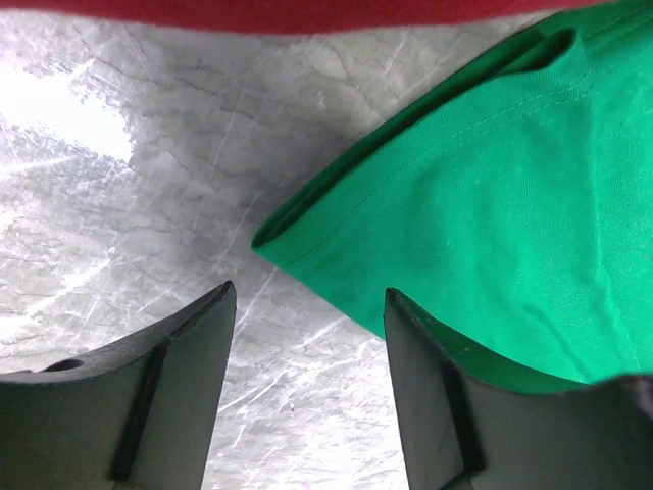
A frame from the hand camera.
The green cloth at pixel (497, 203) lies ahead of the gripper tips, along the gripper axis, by 0.048 m.
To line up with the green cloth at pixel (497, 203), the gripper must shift right.
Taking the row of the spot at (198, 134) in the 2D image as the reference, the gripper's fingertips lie below it.
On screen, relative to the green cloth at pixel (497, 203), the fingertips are lower.
